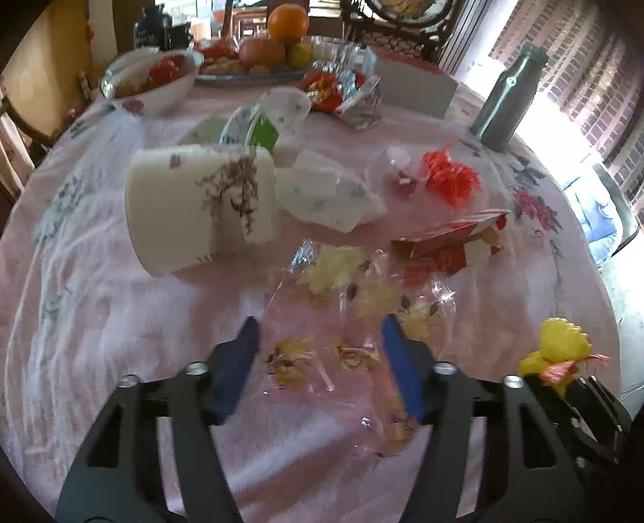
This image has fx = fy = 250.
Seen from the camera, the spot at pixel (431,384) lies at a depth of 70 mm.
Seen from the camera, the spot at pixel (395,458) lies at a depth of 107 mm.
Seen from the camera, the spot at pixel (262,58) lies at a depth of 290 mm.
Seen from the camera, the spot at pixel (327,155) lies at a depth of 225 mm.
Seen from the camera, the spot at pixel (318,213) lies at a depth of 153 mm.
Seen from the camera, the spot at pixel (378,450) lies at a depth of 108 mm.
